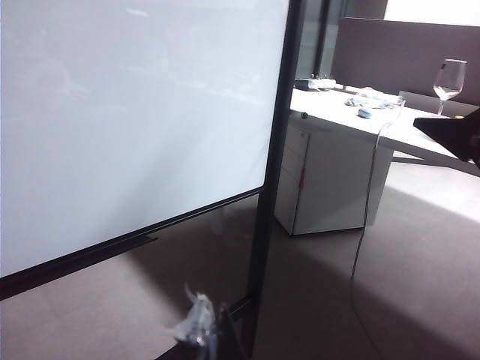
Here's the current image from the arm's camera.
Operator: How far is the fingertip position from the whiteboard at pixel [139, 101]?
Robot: 44.5 centimeters.
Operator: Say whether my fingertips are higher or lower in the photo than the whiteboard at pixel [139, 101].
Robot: Lower.
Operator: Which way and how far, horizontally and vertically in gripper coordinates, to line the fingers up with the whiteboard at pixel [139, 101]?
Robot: 14.8 centimeters to the left, then 5.8 centimeters down.
